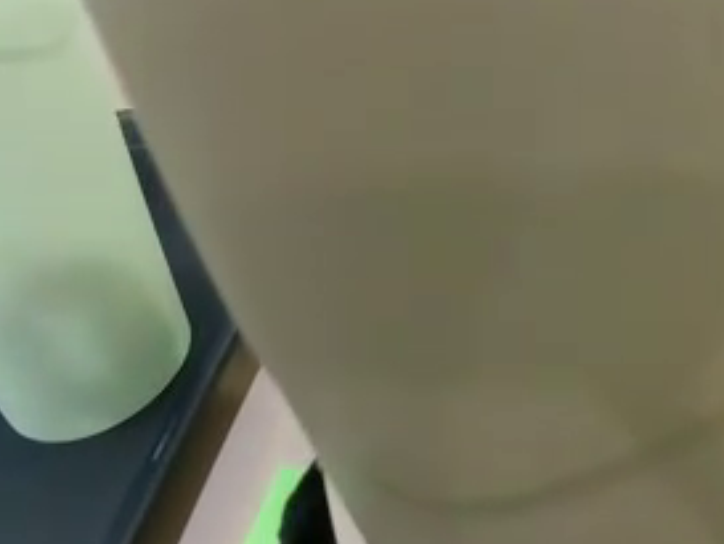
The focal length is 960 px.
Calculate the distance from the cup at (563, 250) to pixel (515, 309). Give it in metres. approx 0.006 m
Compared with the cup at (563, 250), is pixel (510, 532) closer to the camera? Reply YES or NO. NO
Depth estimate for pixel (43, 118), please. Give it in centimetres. That's 21.9 cm.
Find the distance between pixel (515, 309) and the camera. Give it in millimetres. Close to 61 mm.
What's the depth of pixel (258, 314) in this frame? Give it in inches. Somewhere near 2.9 in.
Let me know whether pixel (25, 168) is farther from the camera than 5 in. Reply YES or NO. YES
